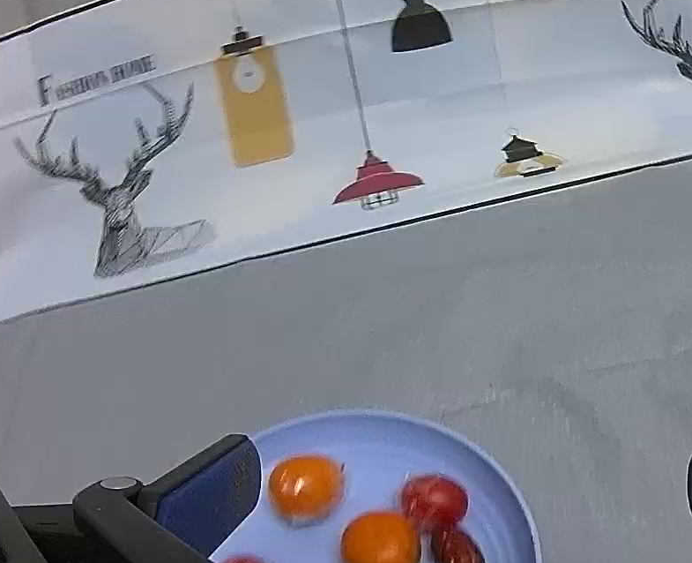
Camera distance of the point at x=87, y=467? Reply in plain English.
About 414 mm from the camera.
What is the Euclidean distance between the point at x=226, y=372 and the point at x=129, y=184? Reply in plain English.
Approximately 281 mm.
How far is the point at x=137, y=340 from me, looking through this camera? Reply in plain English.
Estimated at 509 mm.
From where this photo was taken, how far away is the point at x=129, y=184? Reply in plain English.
The camera is 643 mm from the point at x=129, y=184.
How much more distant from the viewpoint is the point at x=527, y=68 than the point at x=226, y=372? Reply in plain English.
Approximately 144 mm.
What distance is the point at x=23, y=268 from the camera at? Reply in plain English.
631 mm.
